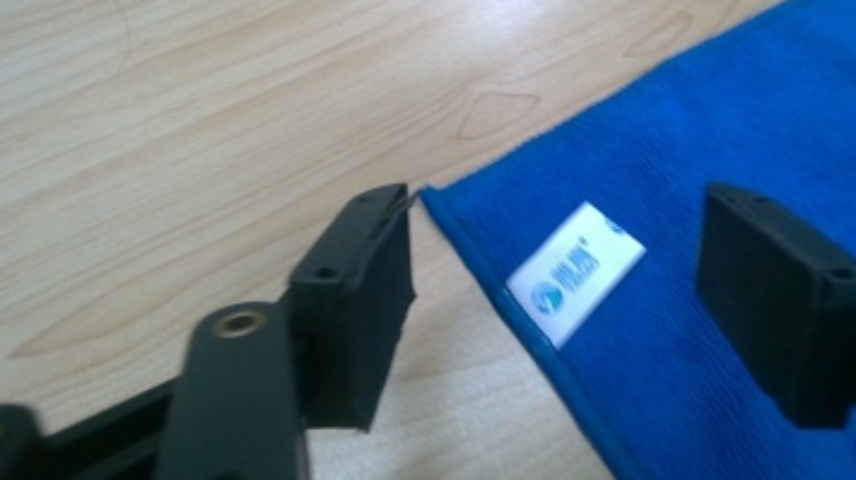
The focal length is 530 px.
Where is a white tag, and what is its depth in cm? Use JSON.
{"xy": [560, 283], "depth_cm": 14.1}
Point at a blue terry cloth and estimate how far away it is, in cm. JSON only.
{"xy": [835, 109], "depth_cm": 17.2}
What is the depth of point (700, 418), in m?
0.124
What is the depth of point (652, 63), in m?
0.185
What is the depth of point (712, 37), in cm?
19.2
